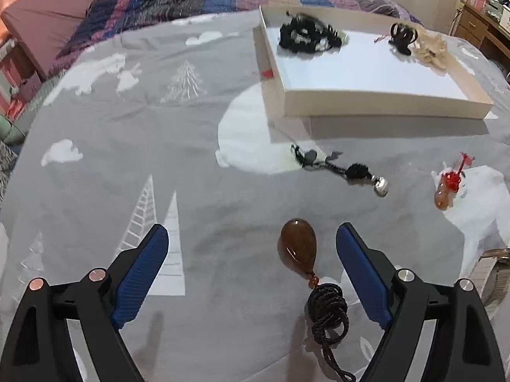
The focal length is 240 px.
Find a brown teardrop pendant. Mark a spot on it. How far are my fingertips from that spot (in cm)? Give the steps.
Where the fingertips would meet: at (249, 226), depth ≈ 13.1 cm
Brown teardrop pendant: at (299, 241), depth ≈ 15.4 cm
Ahead = object depth - fingertip depth = 15.4 - 13.1 = 2.3 cm
Right of the fingertips ≈ 3.3 cm
Down from the fingertips ≈ 1.7 cm
Distance = sqrt(ahead^2 + right^2 + down^2) = sqrt(2.3^2 + 3.3^2 + 1.7^2) = 4.4 cm
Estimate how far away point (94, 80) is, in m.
0.296
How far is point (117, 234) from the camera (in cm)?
16.4
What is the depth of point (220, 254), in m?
0.157
